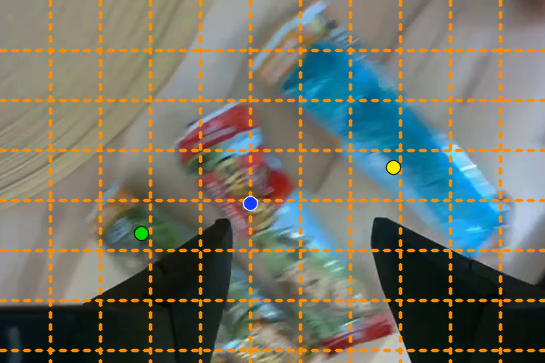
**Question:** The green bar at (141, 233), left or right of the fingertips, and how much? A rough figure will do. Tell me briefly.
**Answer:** About 7 cm to the left.

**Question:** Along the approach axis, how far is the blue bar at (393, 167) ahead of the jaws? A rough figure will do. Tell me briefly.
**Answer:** Approx. 3 cm.

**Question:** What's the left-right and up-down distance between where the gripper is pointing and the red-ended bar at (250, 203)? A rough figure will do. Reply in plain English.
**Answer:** 2 cm to the left and 0 cm up in the gripper's own frame.

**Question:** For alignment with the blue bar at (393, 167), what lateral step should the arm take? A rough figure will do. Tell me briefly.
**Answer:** From here, 4 cm to the right.

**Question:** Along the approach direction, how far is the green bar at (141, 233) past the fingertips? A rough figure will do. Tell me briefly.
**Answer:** Something like 2 cm.

